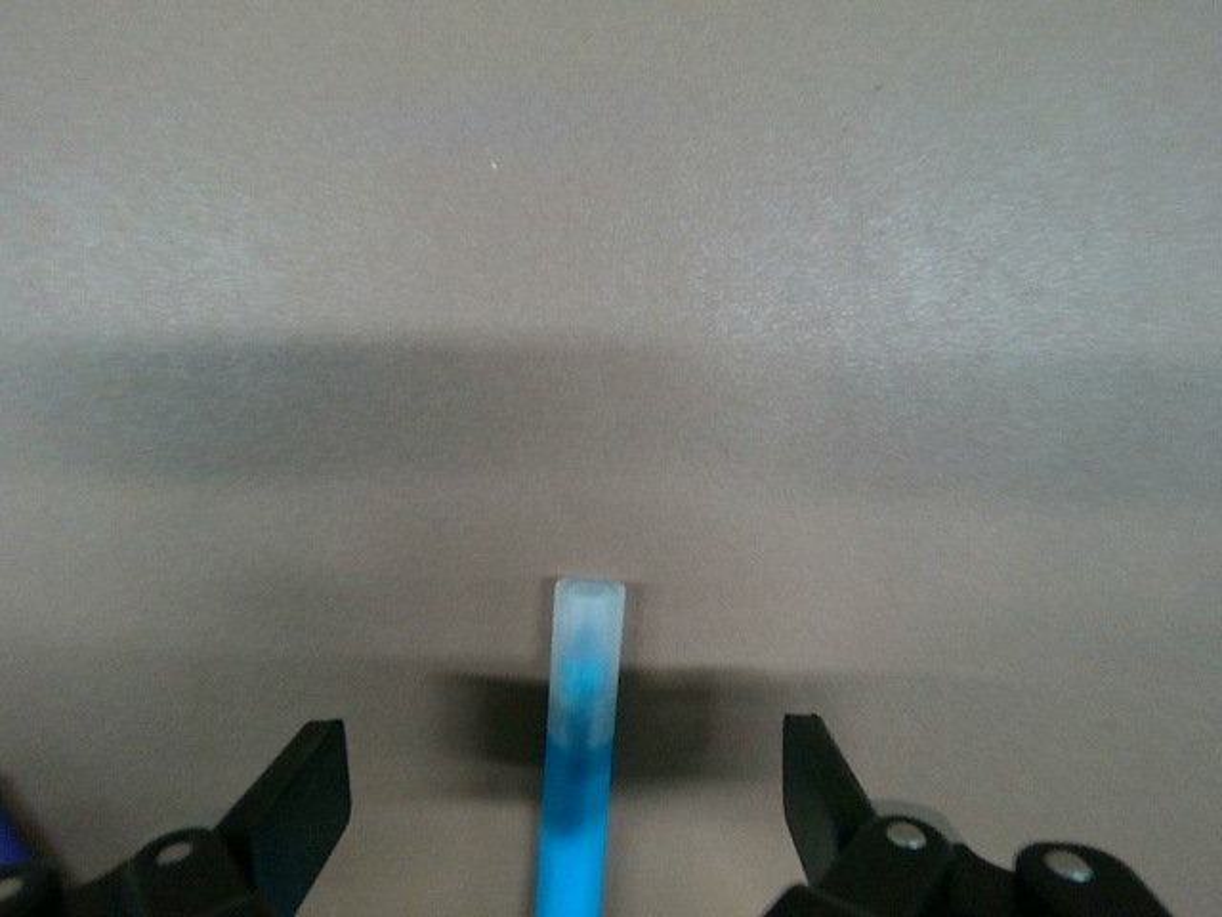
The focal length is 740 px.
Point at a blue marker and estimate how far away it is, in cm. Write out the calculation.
Location: (587, 619)
Edges: (547, 746), (612, 751)
Apparent span = sqrt((612 - 547)**2 + (751 - 746)**2) = 65 px
Real span ~ 1.4 cm
Depth = focal length * real span / apparent span = 740 * 1.4 / 65 = 15.9 cm
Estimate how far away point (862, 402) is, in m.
0.156
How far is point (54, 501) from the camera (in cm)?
16.2
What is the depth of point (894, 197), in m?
0.149
